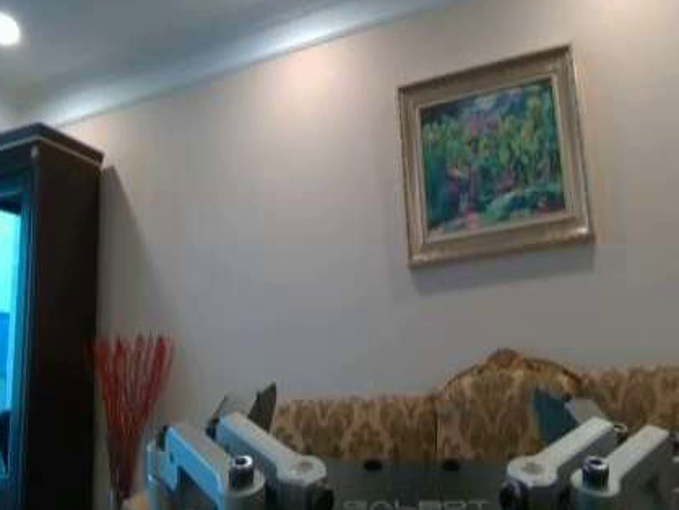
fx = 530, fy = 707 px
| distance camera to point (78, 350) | 288.1 centimeters |
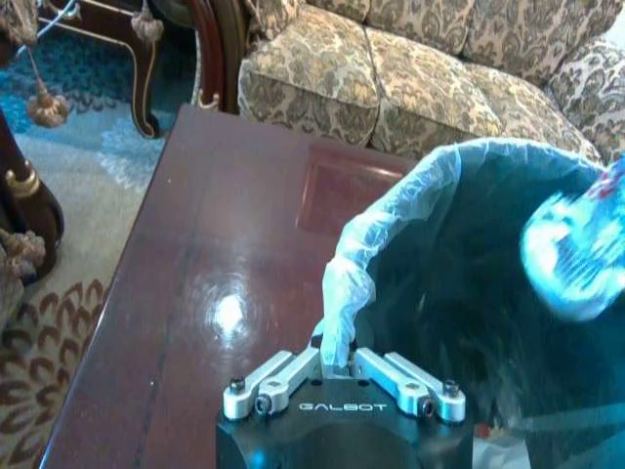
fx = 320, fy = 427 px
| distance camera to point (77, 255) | 101.2 centimeters |
